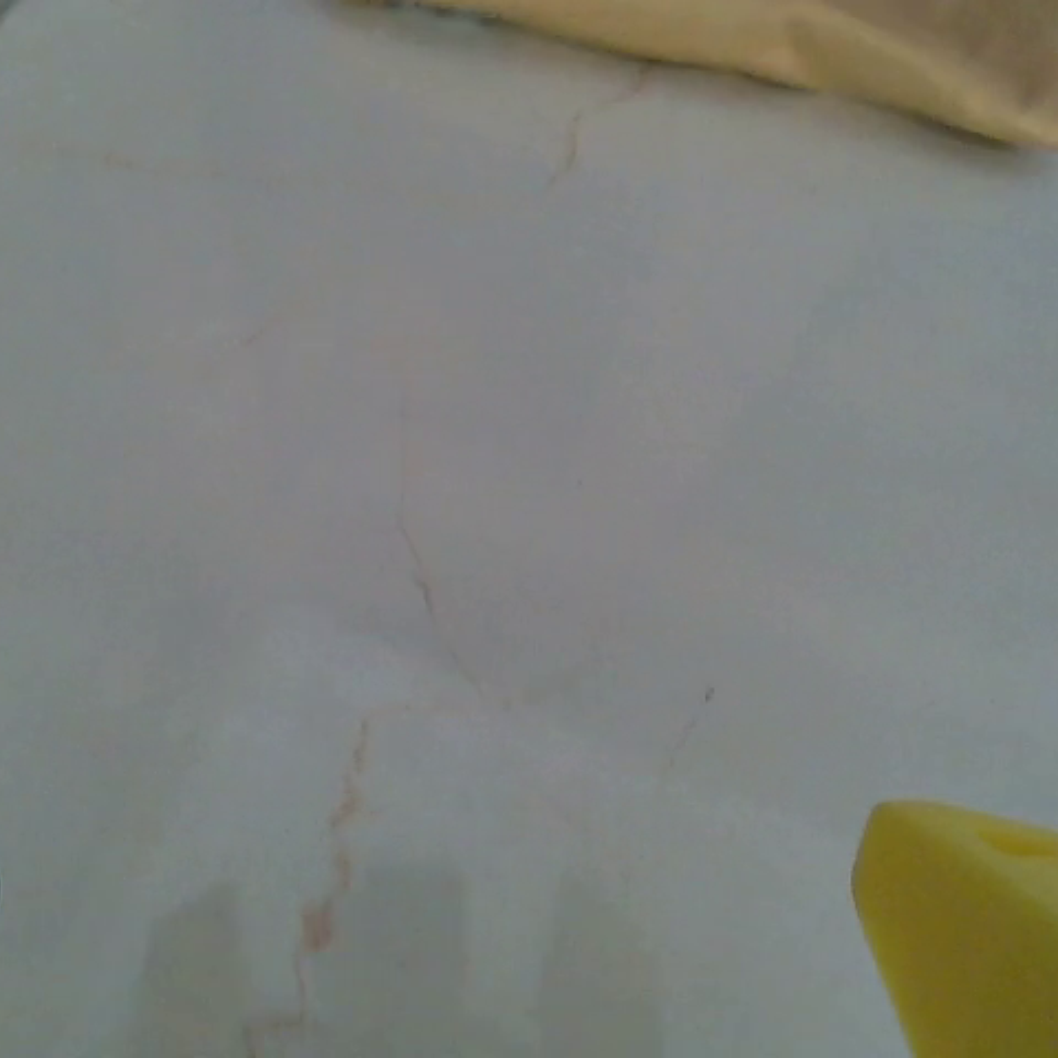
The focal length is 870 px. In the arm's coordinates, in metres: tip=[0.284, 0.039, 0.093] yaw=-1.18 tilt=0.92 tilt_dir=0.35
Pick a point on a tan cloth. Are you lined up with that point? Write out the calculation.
Tan cloth: at (990, 67)
Spot straight below the gripper: (401, 902)
Gap right in the picture: about 0.166 m
Gap up in the picture: about 0.213 m
Picture right, in the arm's axes = (cos(yaw), sin(yaw)) = (cos(-1.18), sin(-1.18)) = (0.381, -0.925)
Picture up, in the arm's axes = (-sin(yaw), cos(yaw)) = (0.925, 0.381)
Move = gap right * picture right + gap up * picture up = 0.166 * (0.381, -0.925) + 0.213 * (0.925, 0.381) = (0.260, -0.072) m
New position = tip + move = (0.284, 0.039) + (0.260, -0.072) = (0.544, -0.033) m
Length of the move = sqrt(0.260^2 + (-0.072)^2) = 0.270 m
Lined up (within 0.02 m)? 0.270 >= 0.02, so no
